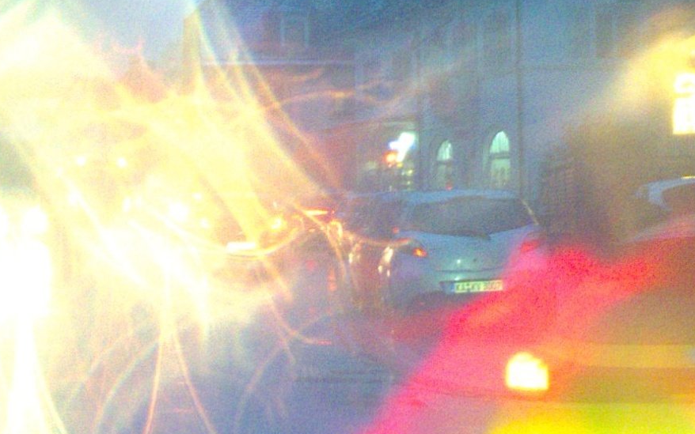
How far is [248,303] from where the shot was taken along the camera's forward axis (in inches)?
1938

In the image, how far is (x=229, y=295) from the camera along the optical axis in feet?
161

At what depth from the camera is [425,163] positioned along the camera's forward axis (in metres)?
27.0

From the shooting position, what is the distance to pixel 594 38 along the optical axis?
76.0 meters

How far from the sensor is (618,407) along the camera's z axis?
304 inches

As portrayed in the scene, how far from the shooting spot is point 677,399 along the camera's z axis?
7.71m

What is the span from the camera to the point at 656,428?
25.2 feet

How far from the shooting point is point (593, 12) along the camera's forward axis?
7596 centimetres

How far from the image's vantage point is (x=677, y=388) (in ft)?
25.4
